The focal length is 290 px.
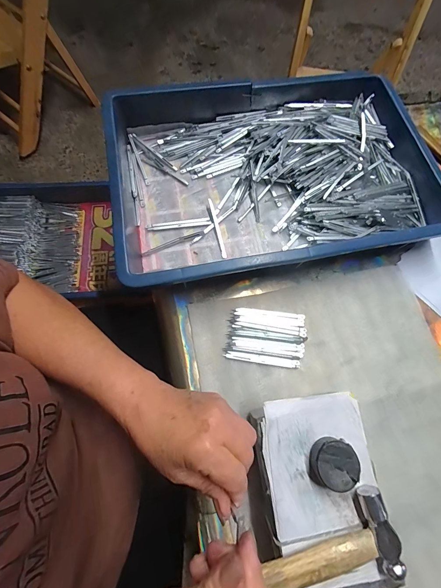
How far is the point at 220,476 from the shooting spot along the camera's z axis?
0.22 meters

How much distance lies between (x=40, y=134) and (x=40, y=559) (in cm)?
115.0

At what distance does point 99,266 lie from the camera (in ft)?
2.17

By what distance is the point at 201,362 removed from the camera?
360 mm

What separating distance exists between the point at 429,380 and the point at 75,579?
407 millimetres

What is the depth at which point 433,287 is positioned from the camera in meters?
0.40

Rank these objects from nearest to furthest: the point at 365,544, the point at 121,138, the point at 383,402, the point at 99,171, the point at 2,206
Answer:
1. the point at 365,544
2. the point at 383,402
3. the point at 121,138
4. the point at 2,206
5. the point at 99,171

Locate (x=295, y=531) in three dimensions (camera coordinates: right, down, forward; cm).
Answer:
(6.6, 20.4, 27.0)

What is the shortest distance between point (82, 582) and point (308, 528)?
0.19 metres

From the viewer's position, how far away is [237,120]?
0.42 m

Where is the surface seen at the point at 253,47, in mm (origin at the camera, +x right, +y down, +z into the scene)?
(139, -1046, 1119)

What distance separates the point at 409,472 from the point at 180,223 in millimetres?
405

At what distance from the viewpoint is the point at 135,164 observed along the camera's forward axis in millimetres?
406

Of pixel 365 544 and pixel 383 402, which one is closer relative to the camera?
pixel 365 544

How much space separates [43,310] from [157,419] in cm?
14.5

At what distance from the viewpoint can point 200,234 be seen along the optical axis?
1.287 ft

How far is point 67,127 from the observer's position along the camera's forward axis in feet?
3.35

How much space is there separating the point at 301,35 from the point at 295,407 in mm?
901

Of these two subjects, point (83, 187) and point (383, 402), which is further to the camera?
point (83, 187)

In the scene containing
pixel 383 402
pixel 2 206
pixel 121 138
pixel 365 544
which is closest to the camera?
pixel 365 544

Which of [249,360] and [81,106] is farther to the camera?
[81,106]

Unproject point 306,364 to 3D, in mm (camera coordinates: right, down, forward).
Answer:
(107, 86, 366)

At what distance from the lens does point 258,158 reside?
408 mm
